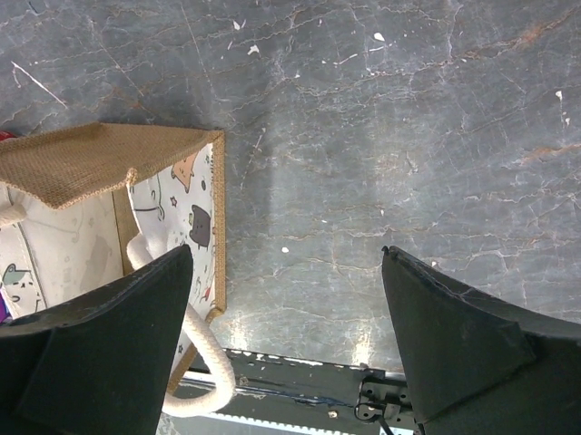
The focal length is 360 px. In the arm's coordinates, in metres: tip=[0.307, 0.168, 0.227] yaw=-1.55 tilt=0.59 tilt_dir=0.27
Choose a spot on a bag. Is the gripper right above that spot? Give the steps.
Bag: at (89, 190)
Spot straight below the gripper: (323, 168)
Gap right in the image: about -0.144 m
Gap up in the image: about 0.008 m (measured in the arm's xy plane; from this camera angle, the point appears below the landing spot)
Image right, in the arm's axes = (cos(yaw), sin(yaw)) = (cos(-1.55), sin(-1.55)) = (0.021, -1.000)
Image up, in the arm's axes = (-sin(yaw), cos(yaw)) = (1.000, 0.021)
Move = gap right * image right + gap up * image up = -0.144 * (0.021, -1.000) + 0.008 * (1.000, 0.021) = (0.005, 0.144) m
Goal = tip + move = (0.307, 0.168) + (0.005, 0.144) = (0.312, 0.312) m
Distance to move = sqrt(0.005^2 + 0.144^2) = 0.144 m
Lined up (within 0.02 m)? 0.144 >= 0.02, so no
